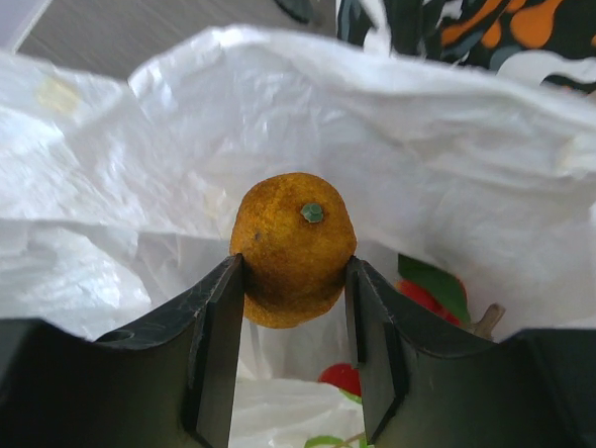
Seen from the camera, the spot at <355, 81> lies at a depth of 0.128 m.
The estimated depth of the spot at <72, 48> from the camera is 0.403 m.
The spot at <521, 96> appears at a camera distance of 0.104 m.
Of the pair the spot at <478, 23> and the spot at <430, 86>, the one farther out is the spot at <478, 23>.
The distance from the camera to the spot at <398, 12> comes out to 0.103 m.
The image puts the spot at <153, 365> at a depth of 0.061 m.
